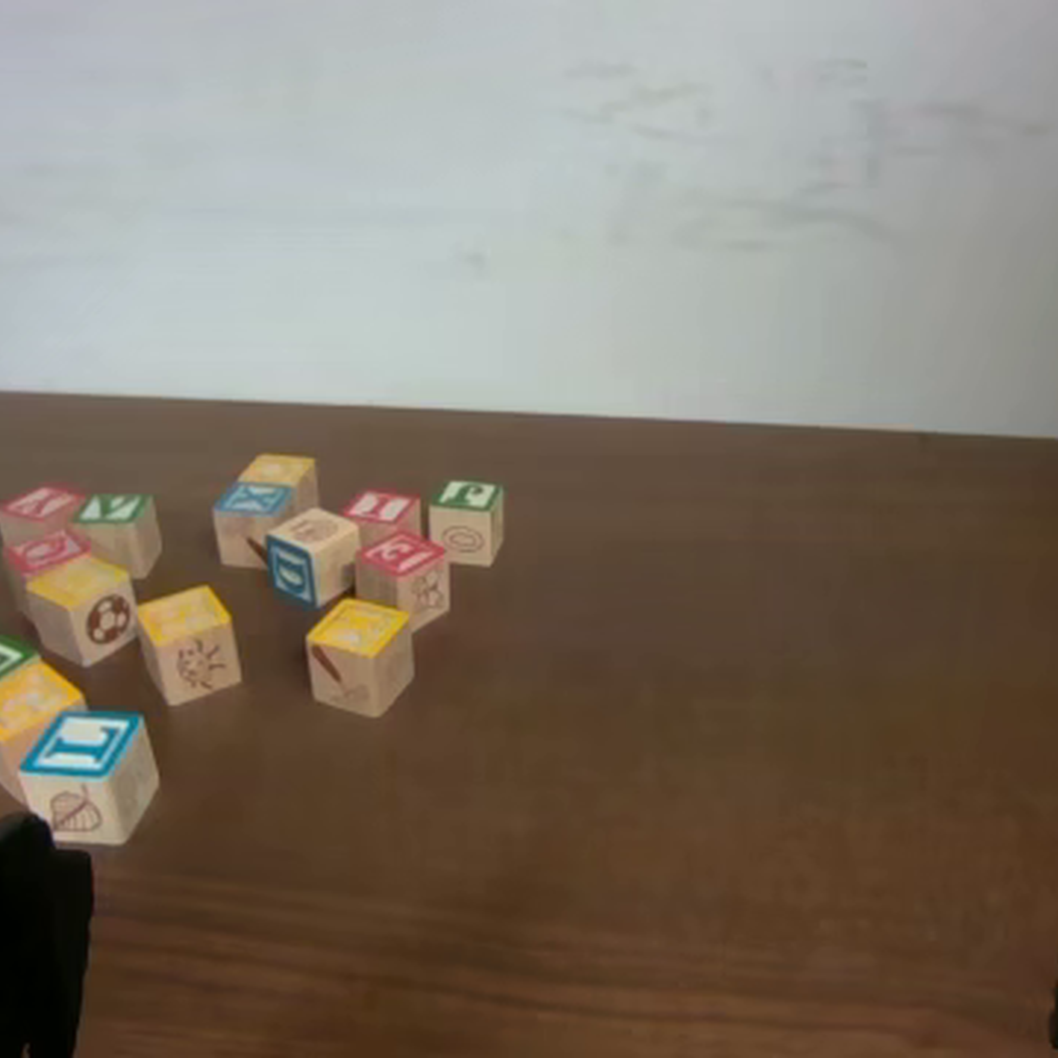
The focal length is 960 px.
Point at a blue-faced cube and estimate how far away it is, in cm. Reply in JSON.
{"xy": [89, 774], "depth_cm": 29.7}
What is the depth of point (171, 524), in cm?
49.6
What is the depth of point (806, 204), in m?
0.553
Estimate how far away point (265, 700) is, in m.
0.375
